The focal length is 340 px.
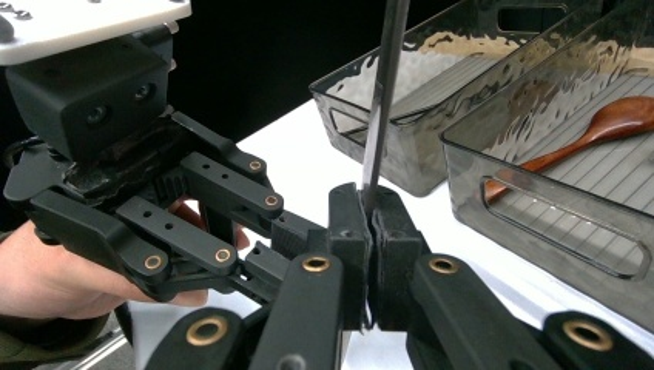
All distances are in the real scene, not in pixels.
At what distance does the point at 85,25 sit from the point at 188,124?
5.9cm

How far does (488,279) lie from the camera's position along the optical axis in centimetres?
21.4

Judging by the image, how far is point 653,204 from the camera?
214 millimetres

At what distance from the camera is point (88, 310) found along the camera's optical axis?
0.595 ft

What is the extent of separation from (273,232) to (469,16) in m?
0.428

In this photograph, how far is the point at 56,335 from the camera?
205mm

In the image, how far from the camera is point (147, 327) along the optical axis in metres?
0.282

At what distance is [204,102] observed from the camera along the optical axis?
0.563m

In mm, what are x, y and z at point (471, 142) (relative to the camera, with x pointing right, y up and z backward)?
(104, 30, -240)

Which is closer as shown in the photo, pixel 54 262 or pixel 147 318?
pixel 54 262

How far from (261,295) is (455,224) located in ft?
0.596

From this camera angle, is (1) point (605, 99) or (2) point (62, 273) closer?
(2) point (62, 273)

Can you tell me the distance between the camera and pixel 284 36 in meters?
0.611

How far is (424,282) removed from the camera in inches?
2.55

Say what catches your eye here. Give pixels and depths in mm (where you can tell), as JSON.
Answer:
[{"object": "spoon", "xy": [586, 139], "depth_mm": 262}, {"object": "knife", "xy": [383, 108]}]

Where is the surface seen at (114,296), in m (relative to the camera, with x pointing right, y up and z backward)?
(-0.118, -0.062, -0.185)

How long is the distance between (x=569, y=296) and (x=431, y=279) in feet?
0.586

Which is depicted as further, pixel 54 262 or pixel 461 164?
pixel 461 164
